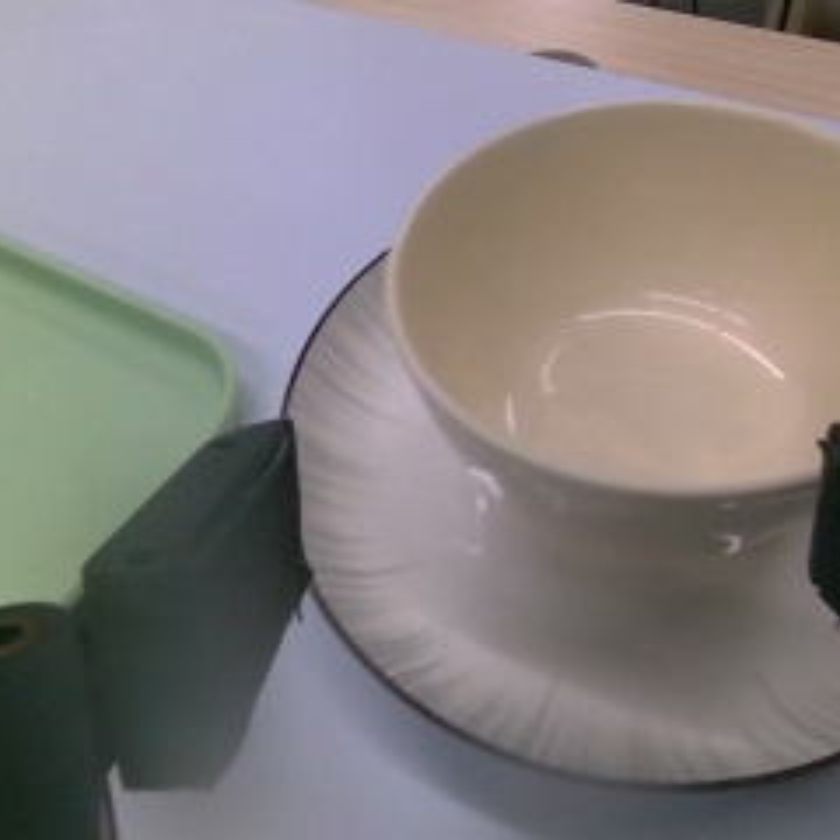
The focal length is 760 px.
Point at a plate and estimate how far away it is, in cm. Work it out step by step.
Pixel: (673, 673)
Endpoints: (288, 414), (838, 755)
Span in pixels = √((838 − 288)² + (755 − 414)²) = 647 px
Actual span ≈ 14.6 cm
Distance = focal length × actual span / span in pixels = 760 × 14.6 / 647 = 17.1 cm
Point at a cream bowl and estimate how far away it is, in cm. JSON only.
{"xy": [684, 281], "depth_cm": 21.0}
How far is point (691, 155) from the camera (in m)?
0.20
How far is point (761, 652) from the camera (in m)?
0.17
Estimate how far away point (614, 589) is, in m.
0.19
